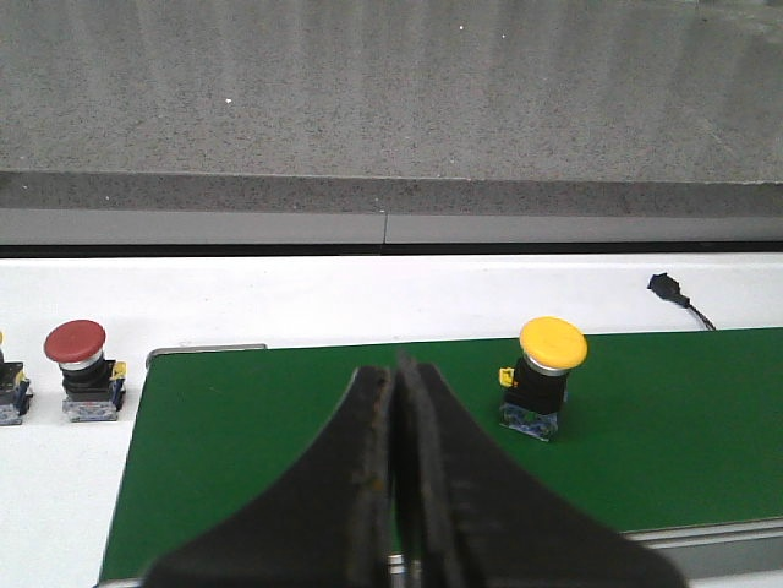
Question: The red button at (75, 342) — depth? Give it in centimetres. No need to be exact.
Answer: about 41 centimetres

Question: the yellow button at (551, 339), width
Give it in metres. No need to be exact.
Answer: about 0.04 metres

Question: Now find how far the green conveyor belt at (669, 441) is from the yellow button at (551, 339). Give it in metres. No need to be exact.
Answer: about 0.11 metres

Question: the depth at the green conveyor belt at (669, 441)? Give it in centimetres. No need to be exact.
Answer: about 38 centimetres

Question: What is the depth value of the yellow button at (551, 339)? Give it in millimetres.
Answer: about 350 millimetres

